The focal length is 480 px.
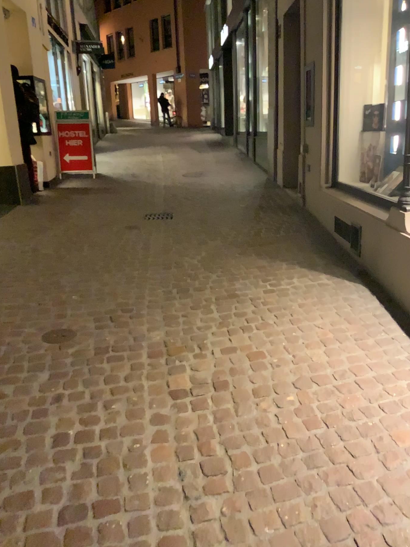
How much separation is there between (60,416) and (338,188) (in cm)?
335

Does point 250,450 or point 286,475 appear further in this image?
point 250,450

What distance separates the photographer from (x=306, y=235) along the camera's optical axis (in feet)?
15.6

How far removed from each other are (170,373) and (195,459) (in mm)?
670

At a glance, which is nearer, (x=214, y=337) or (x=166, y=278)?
(x=214, y=337)

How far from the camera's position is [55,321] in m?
3.18

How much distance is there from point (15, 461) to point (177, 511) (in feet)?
2.34

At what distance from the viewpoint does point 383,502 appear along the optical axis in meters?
1.67

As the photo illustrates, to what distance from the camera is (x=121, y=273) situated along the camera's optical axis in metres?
4.03

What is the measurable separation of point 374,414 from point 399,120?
290cm

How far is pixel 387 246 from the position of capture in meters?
3.17

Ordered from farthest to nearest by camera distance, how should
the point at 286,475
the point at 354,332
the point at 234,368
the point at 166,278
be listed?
the point at 166,278
the point at 354,332
the point at 234,368
the point at 286,475

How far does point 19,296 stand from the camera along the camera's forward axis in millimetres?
3575

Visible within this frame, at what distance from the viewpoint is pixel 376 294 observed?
331 cm

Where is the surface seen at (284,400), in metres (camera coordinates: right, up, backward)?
(0.37, -0.60, -2.27)

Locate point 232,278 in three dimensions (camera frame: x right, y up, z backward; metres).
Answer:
(0.22, -0.04, -3.81)

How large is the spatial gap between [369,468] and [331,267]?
7.35ft

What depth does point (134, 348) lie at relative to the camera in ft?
9.29

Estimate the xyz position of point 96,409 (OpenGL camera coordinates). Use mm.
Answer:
(-511, -641, -2272)

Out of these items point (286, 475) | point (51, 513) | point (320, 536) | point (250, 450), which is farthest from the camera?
point (250, 450)

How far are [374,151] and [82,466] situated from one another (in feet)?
12.4

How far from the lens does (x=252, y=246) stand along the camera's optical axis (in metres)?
4.54
